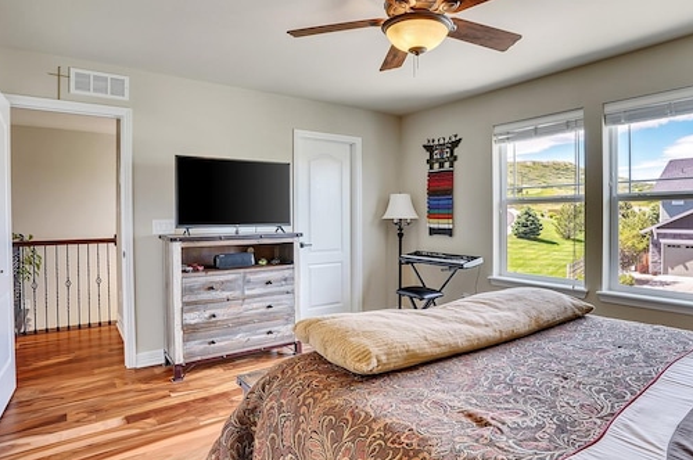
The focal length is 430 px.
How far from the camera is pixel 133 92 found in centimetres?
350

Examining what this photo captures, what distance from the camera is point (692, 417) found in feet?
3.27

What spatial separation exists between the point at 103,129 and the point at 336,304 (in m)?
3.81

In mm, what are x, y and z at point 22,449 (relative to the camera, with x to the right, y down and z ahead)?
(-1697, 1152, 2364)

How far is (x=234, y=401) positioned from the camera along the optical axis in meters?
2.93

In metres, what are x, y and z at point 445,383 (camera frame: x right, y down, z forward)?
(0.29, 0.44, 1.23)

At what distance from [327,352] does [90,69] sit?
3167 mm

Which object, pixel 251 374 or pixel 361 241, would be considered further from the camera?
pixel 361 241

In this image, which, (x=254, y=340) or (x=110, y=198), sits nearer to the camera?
(x=254, y=340)

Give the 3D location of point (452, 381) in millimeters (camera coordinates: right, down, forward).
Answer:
(308, 438, 1244)

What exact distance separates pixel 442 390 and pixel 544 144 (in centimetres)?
310

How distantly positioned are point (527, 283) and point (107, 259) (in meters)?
4.99

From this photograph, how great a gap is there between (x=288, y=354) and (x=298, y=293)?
0.58m

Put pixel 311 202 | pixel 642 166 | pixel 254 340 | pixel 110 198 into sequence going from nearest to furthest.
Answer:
pixel 642 166
pixel 254 340
pixel 311 202
pixel 110 198

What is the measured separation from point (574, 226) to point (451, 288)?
54.5 inches

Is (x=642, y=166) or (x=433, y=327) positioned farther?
(x=642, y=166)

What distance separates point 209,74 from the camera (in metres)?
3.57

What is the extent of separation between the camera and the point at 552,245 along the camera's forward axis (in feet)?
11.9

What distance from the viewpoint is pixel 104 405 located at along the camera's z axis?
9.47ft

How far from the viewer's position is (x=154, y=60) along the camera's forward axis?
326cm

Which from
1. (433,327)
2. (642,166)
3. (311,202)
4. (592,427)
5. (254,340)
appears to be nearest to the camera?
(592,427)

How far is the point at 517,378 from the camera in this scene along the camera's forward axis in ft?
4.11

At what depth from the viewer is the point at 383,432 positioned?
973 mm
